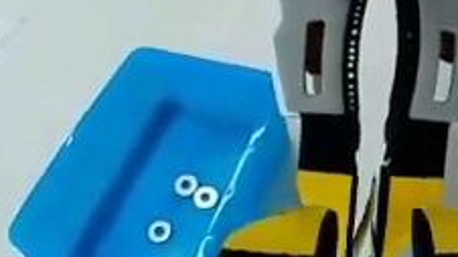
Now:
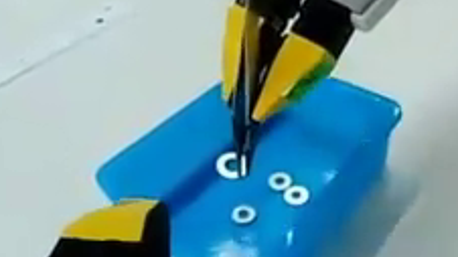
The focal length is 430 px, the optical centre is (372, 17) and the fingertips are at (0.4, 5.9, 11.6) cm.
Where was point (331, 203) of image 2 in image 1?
[242, 198]
